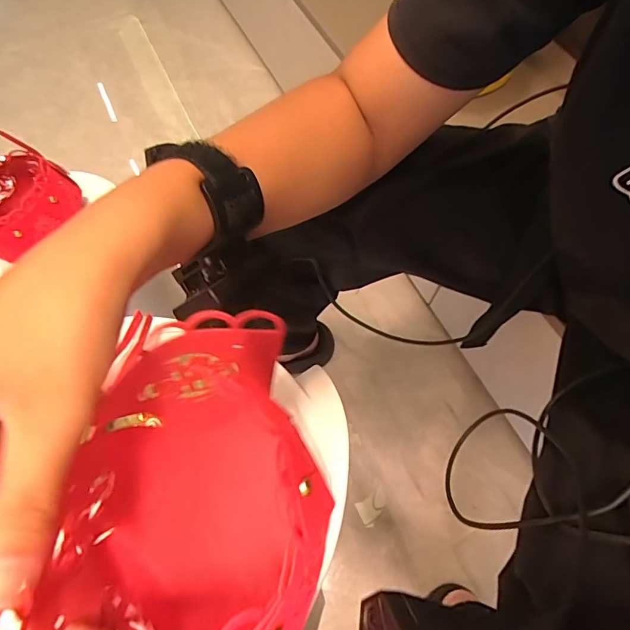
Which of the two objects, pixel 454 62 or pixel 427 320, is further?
pixel 427 320

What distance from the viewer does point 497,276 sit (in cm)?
44.4

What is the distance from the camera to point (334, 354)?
2.686 ft

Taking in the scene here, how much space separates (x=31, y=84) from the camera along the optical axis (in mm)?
1035

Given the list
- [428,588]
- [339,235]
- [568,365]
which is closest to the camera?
[339,235]

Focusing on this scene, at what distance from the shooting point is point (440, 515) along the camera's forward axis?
2.388ft

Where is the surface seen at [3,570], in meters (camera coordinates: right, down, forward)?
(-0.098, 0.080, 0.145)

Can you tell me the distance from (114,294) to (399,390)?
2.258 feet

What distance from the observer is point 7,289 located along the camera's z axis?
159 millimetres

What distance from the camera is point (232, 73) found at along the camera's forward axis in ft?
3.535

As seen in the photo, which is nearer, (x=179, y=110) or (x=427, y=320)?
(x=427, y=320)

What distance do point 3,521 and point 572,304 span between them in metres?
0.366

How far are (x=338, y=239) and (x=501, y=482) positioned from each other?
549 mm

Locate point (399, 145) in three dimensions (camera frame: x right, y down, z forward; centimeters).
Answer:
(6.0, -12.2, 31.8)

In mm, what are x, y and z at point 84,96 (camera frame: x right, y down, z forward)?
(-573, -546, 1077)

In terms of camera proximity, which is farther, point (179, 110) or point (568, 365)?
point (179, 110)

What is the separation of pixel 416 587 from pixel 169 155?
0.697 meters

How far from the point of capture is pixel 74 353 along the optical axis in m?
0.159

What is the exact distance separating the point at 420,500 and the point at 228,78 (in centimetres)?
100.8

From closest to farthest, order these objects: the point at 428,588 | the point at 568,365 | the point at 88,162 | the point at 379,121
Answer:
the point at 379,121, the point at 568,365, the point at 428,588, the point at 88,162

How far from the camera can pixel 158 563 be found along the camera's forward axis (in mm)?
246

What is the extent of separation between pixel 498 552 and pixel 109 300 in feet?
2.375

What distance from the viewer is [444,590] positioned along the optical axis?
677mm
